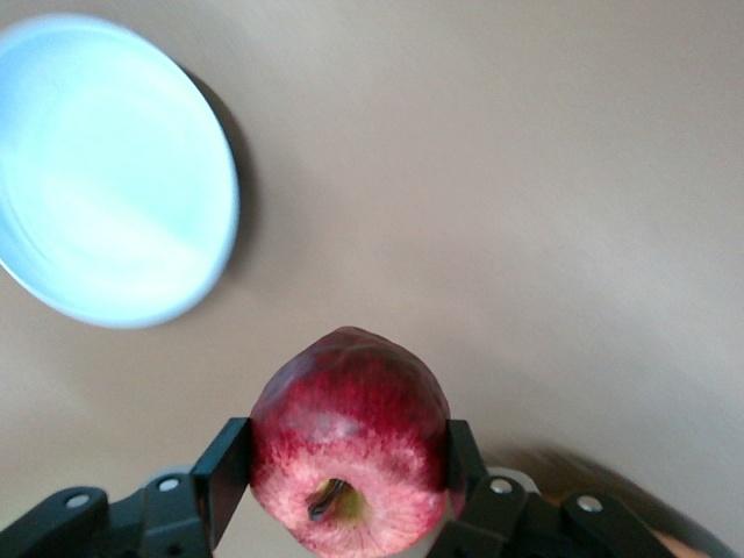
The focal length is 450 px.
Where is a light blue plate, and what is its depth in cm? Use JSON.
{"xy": [120, 183], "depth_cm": 31.6}
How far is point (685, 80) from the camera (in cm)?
27.1
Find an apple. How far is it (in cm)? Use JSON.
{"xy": [350, 419], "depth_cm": 12.9}
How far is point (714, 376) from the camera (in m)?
0.320
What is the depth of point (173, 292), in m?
0.322
